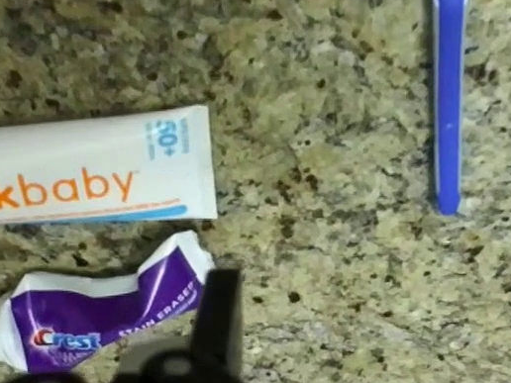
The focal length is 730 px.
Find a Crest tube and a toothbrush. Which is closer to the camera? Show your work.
Crest tube: at (95, 313), depth ≈ 31.9 cm
Toothbrush: at (450, 51), depth ≈ 26.1 cm
Depths: 26.1 < 31.9
Answer: toothbrush
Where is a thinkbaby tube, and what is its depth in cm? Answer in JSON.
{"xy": [2, 173], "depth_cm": 27.1}
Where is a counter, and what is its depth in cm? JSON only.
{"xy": [318, 31], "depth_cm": 26.5}
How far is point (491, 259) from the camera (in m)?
0.338
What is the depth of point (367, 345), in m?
0.374
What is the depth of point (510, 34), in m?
0.268
